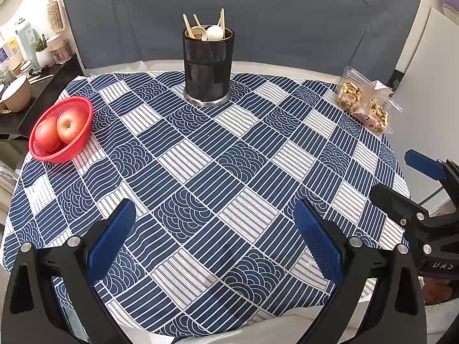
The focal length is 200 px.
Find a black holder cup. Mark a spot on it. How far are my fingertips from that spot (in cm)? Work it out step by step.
Where the fingertips would meet: at (213, 196), depth ≈ 13.1 cm
Black holder cup: at (208, 60), depth ≈ 35.2 cm
Ahead = object depth - fingertip depth = 35.2 - 13.1 = 22.1 cm
Right of the fingertips ≈ -1.0 cm
Down from the fingertips ≈ -19.7 cm
Distance = √(ahead² + right² + down²) = √(22.1² + (-1.0)² + (-19.7)²) = 29.6 cm
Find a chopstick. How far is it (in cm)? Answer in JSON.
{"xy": [188, 28], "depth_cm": 35.3}
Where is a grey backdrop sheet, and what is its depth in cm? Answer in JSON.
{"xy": [318, 3], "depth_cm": 37.1}
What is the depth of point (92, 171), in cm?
32.3
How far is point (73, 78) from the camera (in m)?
0.514
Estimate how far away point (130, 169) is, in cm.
33.5
